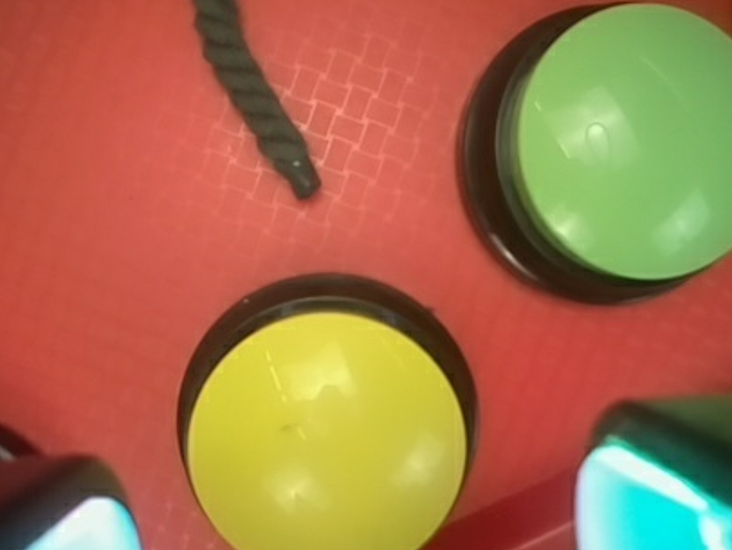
Operator: How far away from the viewer does the red tray @ x=18, y=166 sit (centimetres)? No need to be exact.
Robot: Around 17 cm.
Operator: What's the camera's distance to the spot at x=13, y=352 (centimetres)? No need to be exact.
Robot: Around 18 cm.
Operator: Depth check: is the spot at x=285, y=155 in front of the spot at x=210, y=493 from the camera's point of view?
Robot: No.
Operator: Tell me which of the spot at x=316, y=500 and the spot at x=206, y=143 sits nearer to the lens.
Robot: The spot at x=316, y=500.
Operator: Quick one: depth of the spot at x=107, y=265 (centimetres)? No need to be exact.
Robot: Around 18 cm.
Operator: What's the z-distance of the spot at x=265, y=4 from the camera (centimetres)? No need to be exact.
Robot: Around 18 cm.
Operator: Report the point-to-point distance between the spot at x=107, y=265 and the red tray @ x=18, y=166. I need it in centimetres. No need to be exact.
Robot: Around 4 cm.
